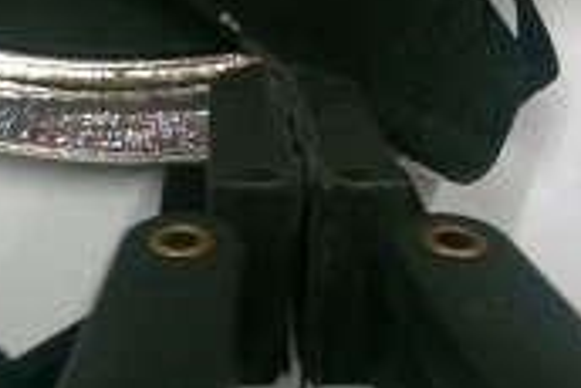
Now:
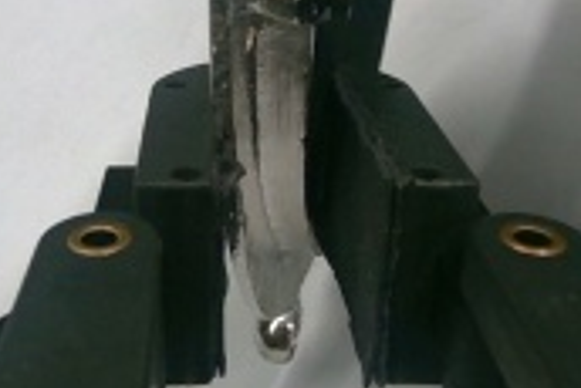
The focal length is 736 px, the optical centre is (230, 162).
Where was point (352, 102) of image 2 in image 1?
on the gripper
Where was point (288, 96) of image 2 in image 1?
moved
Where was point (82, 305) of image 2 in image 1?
on the gripper
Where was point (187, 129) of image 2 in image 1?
on the gripper
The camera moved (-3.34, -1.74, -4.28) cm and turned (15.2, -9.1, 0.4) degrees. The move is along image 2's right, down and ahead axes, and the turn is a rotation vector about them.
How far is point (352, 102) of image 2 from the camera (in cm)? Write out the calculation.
Same point in image 1: it moves with the camera, so can't triangulate
Depth ≈ 9.6 cm
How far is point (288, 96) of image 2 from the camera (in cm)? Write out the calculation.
Same point in image 1: it moved, so can't triangulate
Depth ≈ 9.4 cm
